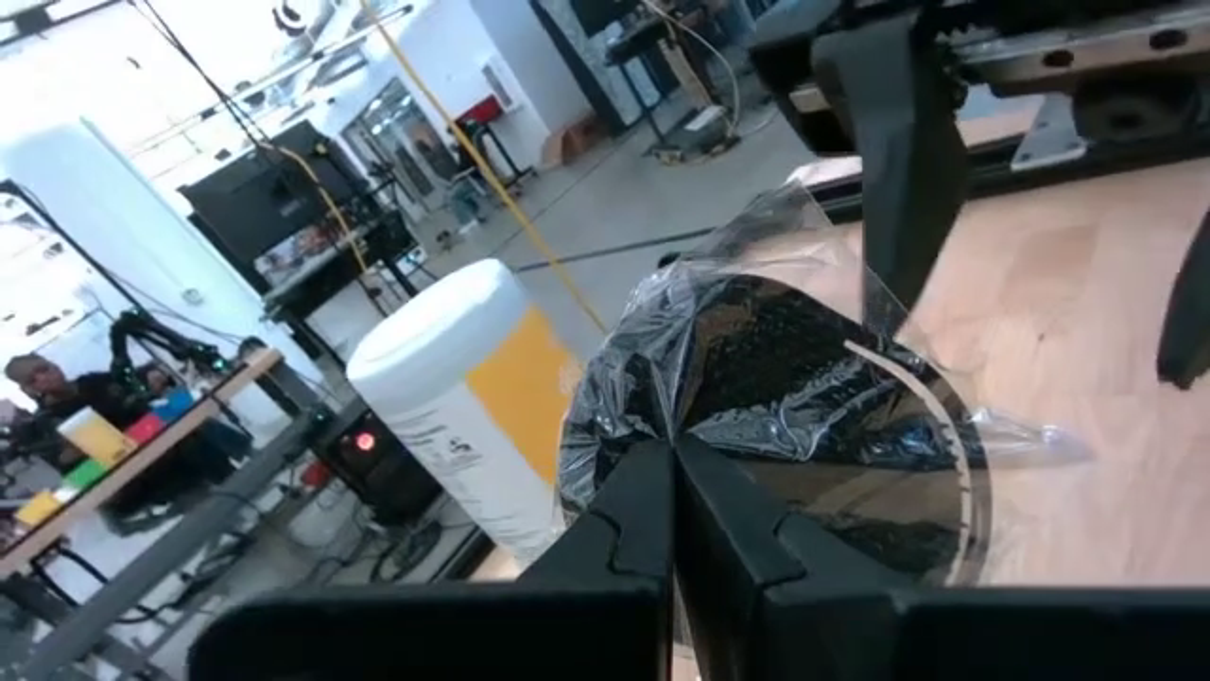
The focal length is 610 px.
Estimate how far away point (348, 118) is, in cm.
525.7
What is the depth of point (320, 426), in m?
2.673
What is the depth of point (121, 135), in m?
4.011
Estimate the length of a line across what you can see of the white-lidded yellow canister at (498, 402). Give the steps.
Real size ≈ 9.8 cm
Opposite edges: (427, 467), (560, 346)
Size in the image = sqrt((560 - 427)^2 + (467 - 346)^2) = 180 px
